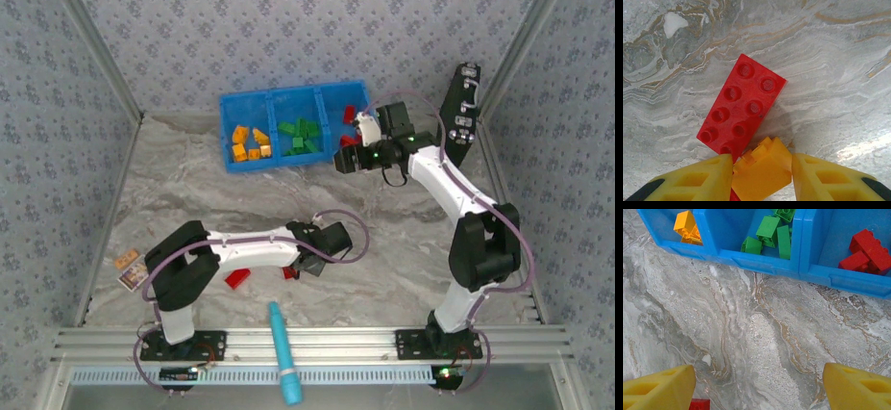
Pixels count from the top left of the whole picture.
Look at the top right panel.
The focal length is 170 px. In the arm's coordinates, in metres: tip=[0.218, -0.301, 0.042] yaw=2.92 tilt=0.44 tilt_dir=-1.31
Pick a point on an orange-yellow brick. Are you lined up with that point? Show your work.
Orange-yellow brick: pixel (764, 171)
Where the gripper would land: (762, 160)
Offset right in the image ≈ 0.002 m
Offset up in the image ≈ -0.007 m
Image right, in the arm's axes = (cos(yaw), sin(yaw)) = (cos(2.92), sin(2.92)) = (-0.976, 0.220)
Image up, in the arm's axes = (-sin(yaw), cos(yaw)) = (-0.220, -0.976)
Move = offset right × image right + offset up × image up = 0.002 × (-0.976, 0.220) + (-0.007) × (-0.220, -0.976) = (0.000, 0.007) m
New position = tip + move = (0.218, -0.301) + (0.000, 0.007) = (0.218, -0.294) m
Length of the move = √(0.000² + 0.007²) = 0.007 m
Lined up (within 0.02 m)? 0.007 < 0.02, so yes
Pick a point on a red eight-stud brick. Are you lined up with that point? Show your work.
Red eight-stud brick: pixel (742, 107)
Where the gripper would land: (762, 160)
Offset right in the image ≈ -0.012 m
Offset up in the image ≈ 0.031 m
Image right, in the arm's axes = (cos(yaw), sin(yaw)) = (cos(2.92), sin(2.92)) = (-0.976, 0.220)
Image up, in the arm's axes = (-sin(yaw), cos(yaw)) = (-0.220, -0.976)
Move = offset right × image right + offset up × image up = -0.012 × (-0.976, 0.220) + 0.031 × (-0.220, -0.976) = (0.005, -0.033) m
New position = tip + move = (0.218, -0.301) + (0.005, -0.033) = (0.223, -0.334) m
Length of the move = √(0.005² + (-0.033)²) = 0.033 m
Lined up (within 0.02 m)? 0.033 ≥ 0.02, so no
